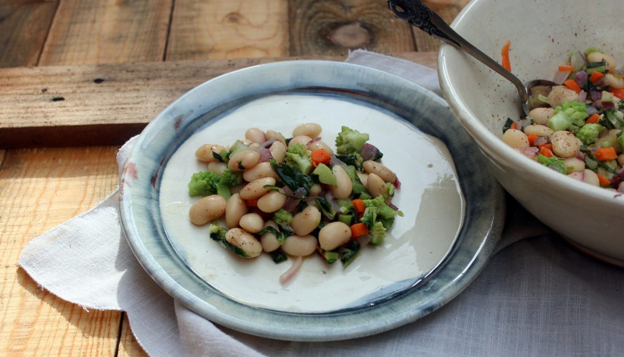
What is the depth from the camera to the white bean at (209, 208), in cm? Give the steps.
Opposite edges: (189, 218), (226, 201)
Actual size across the view ≈ 2.4 cm
Apparent size = √((226 - 189)² + (218 - 201)²) = 41 px
Focal length ≈ 940 px
Depth = focal length · actual size / apparent size = 940 · 2.4 / 41 = 55.0 cm
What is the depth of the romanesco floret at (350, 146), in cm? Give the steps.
Opposite edges: (336, 137), (363, 147)
Actual size across the view ≈ 1.9 cm
Apparent size = √((363 - 336)² + (147 - 137)²) = 29 px
Depth = focal length · actual size / apparent size = 940 · 1.9 / 29 = 61.6 cm
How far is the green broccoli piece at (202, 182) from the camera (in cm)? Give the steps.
Opposite edges: (188, 183), (218, 183)
Actual size across the view ≈ 1.9 cm
Apparent size = 218 - 188 = 30 px
Depth = focal length · actual size / apparent size = 940 · 1.9 / 30 = 59.5 cm
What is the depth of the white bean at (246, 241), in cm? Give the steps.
Opposite edges: (231, 228), (257, 257)
Actual size across the view ≈ 2.2 cm
Apparent size = √((257 - 231)² + (257 - 228)²) = 39 px
Depth = focal length · actual size / apparent size = 940 · 2.2 / 39 = 53.0 cm
